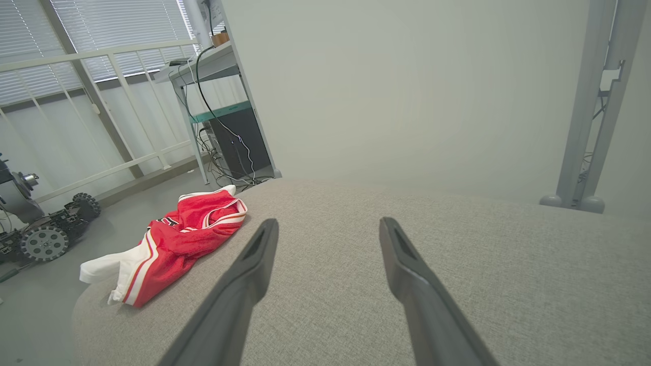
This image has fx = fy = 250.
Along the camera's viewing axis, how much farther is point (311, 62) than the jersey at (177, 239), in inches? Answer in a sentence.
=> Seen from the camera, point (311, 62) lies further off than the jersey at (177, 239) by about 15.5 in.
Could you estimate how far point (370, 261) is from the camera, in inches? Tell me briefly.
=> Along the camera's viewing axis, point (370, 261) is 11.2 in out.
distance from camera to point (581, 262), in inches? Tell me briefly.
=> The distance between the lens and point (581, 262) is 8.6 in.
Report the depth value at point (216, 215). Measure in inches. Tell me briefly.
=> Along the camera's viewing axis, point (216, 215) is 16.3 in out.
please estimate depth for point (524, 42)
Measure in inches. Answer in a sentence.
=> From where the picture was taken, point (524, 42) is about 17.6 in away.
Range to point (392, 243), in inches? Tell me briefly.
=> The distance between the lens and point (392, 243) is 3.6 in.
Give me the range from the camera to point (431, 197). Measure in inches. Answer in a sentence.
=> From where the picture was taken, point (431, 197) is about 15.5 in away.
